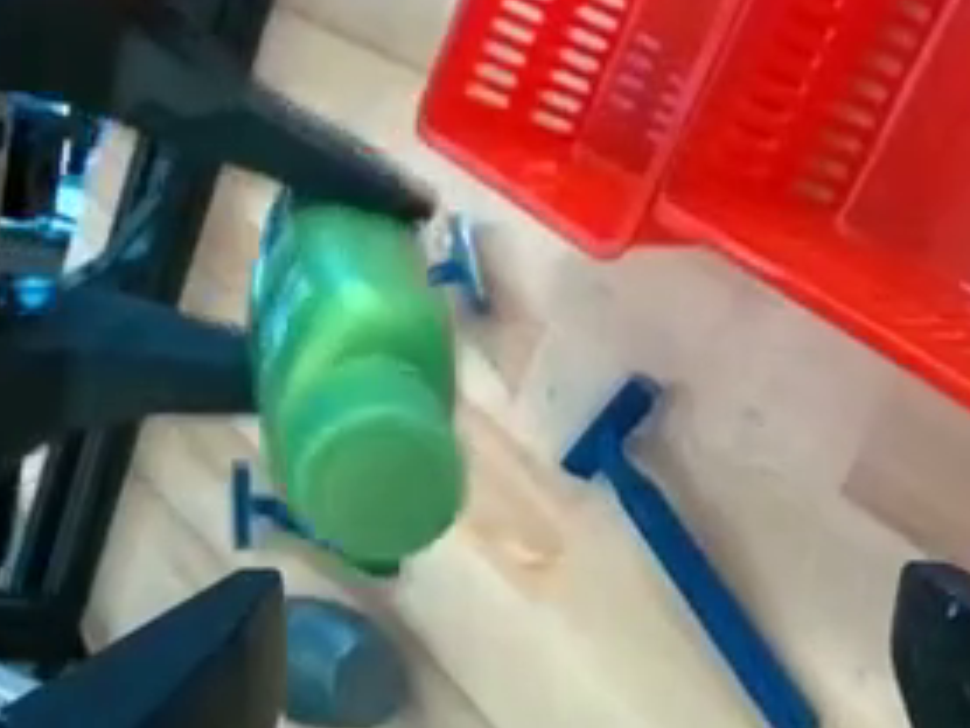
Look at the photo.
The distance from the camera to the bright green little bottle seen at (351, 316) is 0.150 meters.
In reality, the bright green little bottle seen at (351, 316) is 0.026 meters wide.
